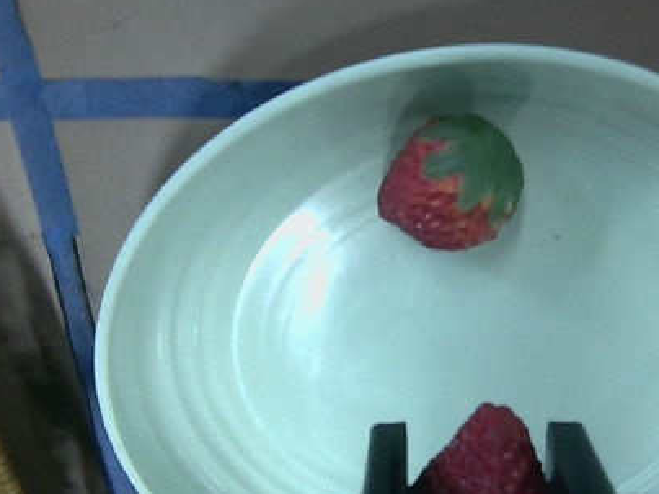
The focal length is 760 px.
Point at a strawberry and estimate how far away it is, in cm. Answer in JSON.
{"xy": [451, 189], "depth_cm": 16.2}
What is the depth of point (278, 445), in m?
0.231
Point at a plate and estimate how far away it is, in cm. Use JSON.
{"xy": [658, 304], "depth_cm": 21.1}
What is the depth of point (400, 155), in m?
0.171
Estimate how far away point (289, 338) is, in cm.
21.2
